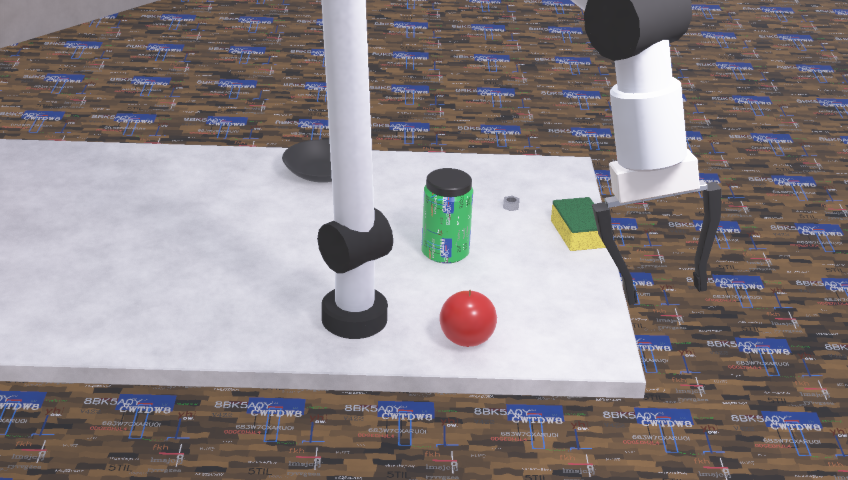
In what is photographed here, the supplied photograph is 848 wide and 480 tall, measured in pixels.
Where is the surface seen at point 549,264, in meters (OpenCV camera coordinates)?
(0.192, 0.038, 2.024)

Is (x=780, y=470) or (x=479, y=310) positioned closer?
(x=479, y=310)

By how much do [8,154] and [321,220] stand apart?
22.96 inches

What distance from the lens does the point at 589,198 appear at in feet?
6.980

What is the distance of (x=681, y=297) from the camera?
343.5cm

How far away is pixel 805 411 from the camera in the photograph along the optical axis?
9.966 ft

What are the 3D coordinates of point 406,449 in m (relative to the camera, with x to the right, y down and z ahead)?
(-0.038, 0.455, 2.870)

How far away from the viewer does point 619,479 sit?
281.1 cm

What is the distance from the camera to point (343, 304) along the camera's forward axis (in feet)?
6.000

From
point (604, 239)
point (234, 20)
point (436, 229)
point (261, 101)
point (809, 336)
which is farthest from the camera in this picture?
point (234, 20)

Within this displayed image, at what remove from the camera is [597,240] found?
6.755ft

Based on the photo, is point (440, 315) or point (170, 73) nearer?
point (440, 315)

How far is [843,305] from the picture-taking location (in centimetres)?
343.0

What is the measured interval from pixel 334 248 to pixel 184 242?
363mm

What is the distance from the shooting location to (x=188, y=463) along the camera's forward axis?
2.805 meters

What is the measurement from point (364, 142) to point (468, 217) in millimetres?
320

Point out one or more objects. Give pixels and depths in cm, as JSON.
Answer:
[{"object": "sponge", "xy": [576, 223], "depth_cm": 205.6}]

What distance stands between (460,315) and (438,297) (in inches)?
5.92
